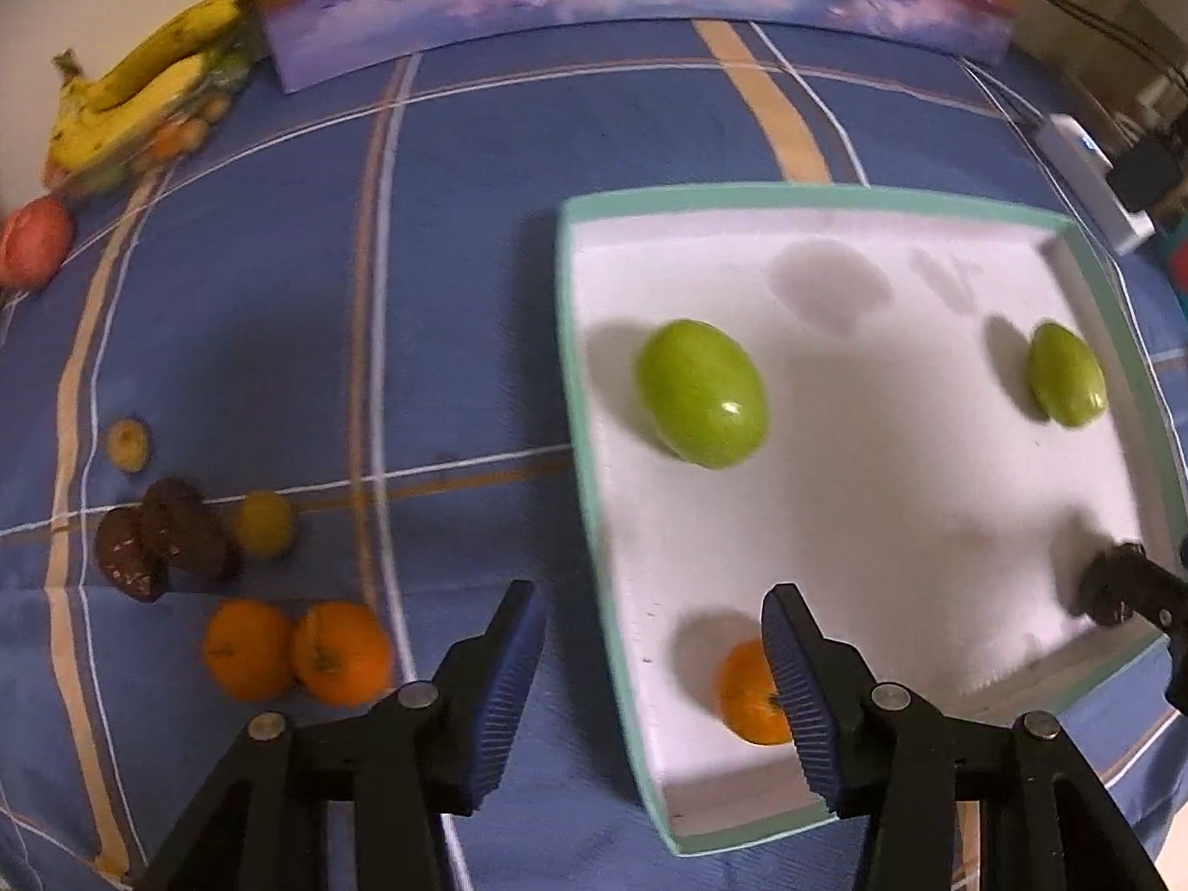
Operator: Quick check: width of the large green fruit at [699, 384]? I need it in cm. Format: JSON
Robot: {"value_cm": 3.7}
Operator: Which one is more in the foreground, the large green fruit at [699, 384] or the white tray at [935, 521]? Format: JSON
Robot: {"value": "large green fruit"}
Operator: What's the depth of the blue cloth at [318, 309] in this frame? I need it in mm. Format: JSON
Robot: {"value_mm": 200}
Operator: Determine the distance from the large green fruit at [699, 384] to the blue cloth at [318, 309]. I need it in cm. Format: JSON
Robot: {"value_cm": 17.4}
